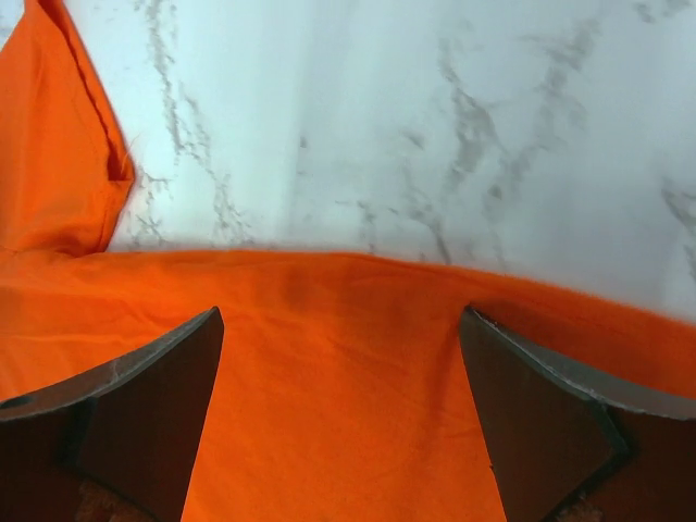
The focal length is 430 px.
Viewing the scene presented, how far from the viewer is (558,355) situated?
0.101m

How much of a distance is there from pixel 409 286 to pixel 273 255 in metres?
0.064

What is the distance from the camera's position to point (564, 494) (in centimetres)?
8.1

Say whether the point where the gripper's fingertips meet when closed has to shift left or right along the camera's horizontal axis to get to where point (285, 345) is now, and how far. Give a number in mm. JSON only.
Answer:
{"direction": "left", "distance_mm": 25}

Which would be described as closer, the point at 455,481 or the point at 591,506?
the point at 591,506

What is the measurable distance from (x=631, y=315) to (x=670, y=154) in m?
0.049

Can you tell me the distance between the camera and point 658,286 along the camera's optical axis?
0.413ft

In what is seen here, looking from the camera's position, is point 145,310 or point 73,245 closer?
point 145,310

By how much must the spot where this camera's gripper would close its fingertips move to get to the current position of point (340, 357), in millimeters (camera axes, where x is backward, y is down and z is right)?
(-24, 18, 0)

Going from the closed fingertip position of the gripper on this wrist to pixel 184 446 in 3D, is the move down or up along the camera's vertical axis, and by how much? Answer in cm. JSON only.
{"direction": "down", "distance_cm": 2.9}

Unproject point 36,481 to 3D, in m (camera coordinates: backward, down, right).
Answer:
(-0.062, 0.032, -0.045)

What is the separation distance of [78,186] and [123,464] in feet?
0.712

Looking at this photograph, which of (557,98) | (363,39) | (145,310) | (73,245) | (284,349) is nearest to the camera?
(557,98)

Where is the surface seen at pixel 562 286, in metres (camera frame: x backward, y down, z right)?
(-0.138, 0.008, 0.071)

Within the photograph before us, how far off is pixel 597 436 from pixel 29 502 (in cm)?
8.9

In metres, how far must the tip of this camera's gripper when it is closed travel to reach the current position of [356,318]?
0.020

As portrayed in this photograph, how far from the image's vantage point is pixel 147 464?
0.309 feet

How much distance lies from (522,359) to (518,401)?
0.011 metres

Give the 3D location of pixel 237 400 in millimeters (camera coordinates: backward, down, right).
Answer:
(-201, 66, -51)

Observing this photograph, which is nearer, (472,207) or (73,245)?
(472,207)

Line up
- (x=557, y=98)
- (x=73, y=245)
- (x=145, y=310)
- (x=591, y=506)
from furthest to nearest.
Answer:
(x=73, y=245)
(x=145, y=310)
(x=557, y=98)
(x=591, y=506)

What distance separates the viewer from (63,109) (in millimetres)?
254

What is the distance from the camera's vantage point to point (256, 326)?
0.628 feet

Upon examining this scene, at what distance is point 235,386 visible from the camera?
200 millimetres

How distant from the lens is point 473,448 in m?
0.152

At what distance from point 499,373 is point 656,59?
0.103 meters

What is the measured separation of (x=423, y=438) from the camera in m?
0.159
